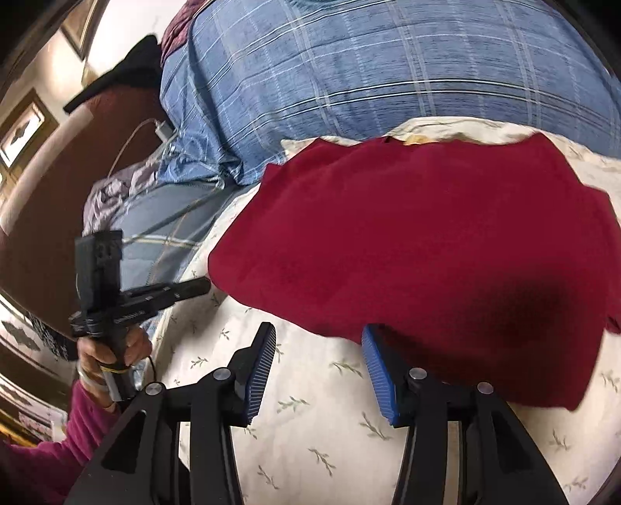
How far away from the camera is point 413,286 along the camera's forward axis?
141mm

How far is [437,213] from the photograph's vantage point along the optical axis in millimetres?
165

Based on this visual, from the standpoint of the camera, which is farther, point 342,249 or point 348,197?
point 348,197

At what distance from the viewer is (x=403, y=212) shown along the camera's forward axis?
7.08 inches

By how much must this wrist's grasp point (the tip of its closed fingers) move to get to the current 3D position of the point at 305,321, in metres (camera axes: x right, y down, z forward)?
(-0.007, 0.004, 0.042)

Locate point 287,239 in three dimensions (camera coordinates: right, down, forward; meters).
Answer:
(-0.024, -0.023, 0.215)

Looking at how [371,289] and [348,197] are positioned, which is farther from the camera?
[348,197]

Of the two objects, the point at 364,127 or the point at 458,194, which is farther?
the point at 364,127

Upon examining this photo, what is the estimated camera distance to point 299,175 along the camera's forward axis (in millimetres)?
281

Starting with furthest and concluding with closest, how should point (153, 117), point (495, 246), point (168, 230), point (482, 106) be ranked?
point (153, 117)
point (168, 230)
point (482, 106)
point (495, 246)

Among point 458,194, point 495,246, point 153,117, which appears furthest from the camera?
point 153,117

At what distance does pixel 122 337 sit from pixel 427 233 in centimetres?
30.9

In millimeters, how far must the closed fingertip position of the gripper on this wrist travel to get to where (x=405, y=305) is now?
57

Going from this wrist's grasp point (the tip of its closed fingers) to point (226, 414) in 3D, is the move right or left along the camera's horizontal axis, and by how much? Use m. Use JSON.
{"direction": "left", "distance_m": 0.030}

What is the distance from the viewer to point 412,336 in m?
0.13

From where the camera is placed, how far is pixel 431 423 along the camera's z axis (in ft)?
0.17

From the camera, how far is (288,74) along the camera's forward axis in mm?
299

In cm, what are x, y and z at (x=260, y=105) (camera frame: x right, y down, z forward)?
(-9.6, -28.8, 35.7)

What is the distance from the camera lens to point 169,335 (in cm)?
28.2

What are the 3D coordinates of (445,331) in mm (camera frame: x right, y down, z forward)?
(76, 38, 120)

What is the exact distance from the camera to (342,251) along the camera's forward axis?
18.2cm

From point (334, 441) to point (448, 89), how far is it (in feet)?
1.25

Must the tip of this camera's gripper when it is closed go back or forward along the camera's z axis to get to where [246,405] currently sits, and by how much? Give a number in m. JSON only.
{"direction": "back", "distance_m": 0.062}

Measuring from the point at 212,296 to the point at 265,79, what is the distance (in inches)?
14.43

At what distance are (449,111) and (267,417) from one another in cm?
38.7

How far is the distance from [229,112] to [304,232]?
15.14 inches

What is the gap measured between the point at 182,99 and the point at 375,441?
0.69 m
